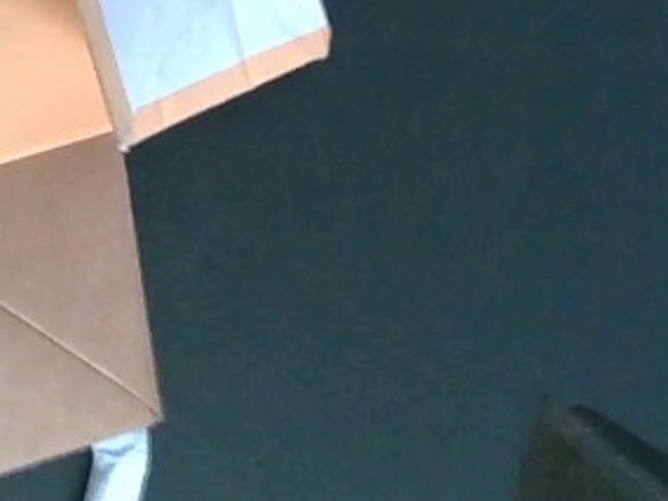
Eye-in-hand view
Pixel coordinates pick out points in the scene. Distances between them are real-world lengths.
### distance from point 369,29 to point 561,80? Tell me briefly.
About 0.070 meters.

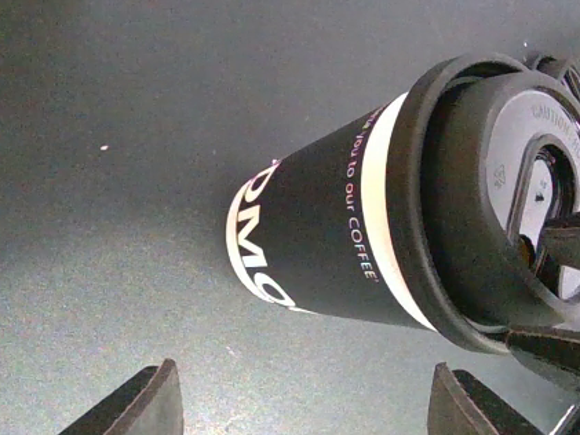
### distance from point 270,426 to point 353,298? Tell me briefly.
About 0.096 meters.

